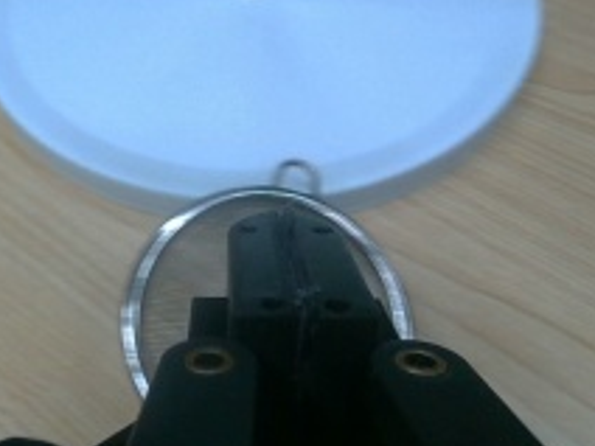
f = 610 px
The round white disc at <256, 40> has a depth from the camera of 0.216 m.
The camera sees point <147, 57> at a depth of 0.208 m.
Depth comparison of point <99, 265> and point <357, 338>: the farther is point <99, 265>.
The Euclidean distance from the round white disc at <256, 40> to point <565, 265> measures 0.122 m.
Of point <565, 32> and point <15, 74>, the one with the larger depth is point <565, 32>.
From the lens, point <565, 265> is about 0.185 m away.
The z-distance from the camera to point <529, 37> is 0.220 m.
